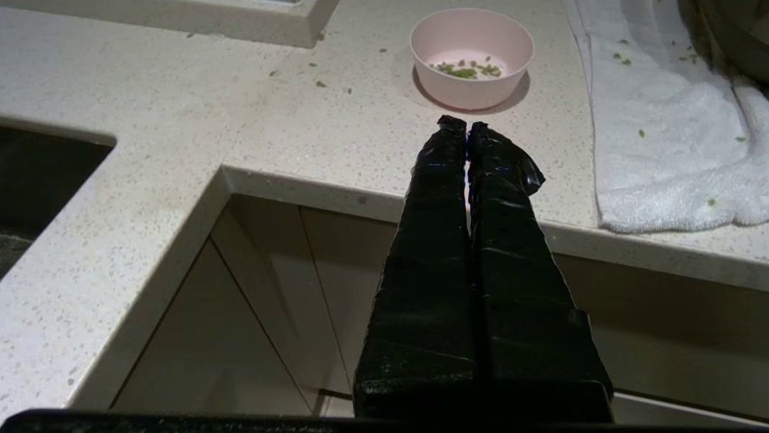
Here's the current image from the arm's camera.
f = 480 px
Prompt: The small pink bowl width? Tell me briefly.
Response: Close to 11.4cm.

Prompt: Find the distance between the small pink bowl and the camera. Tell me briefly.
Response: That's 49.9cm.

